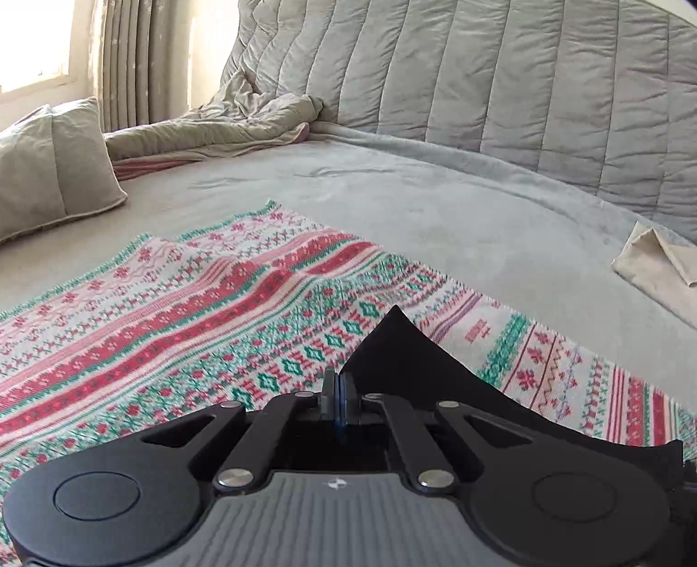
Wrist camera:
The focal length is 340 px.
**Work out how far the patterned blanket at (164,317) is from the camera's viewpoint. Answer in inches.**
Maybe 7.4 in.

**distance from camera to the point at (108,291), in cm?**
20.5 cm from the camera.

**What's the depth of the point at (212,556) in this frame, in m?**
I'd say 0.036 m.

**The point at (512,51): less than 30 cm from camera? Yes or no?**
No.

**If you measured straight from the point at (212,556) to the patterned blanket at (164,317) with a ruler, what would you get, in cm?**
Estimated: 18.1 cm.

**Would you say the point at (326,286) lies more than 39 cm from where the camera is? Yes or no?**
No.

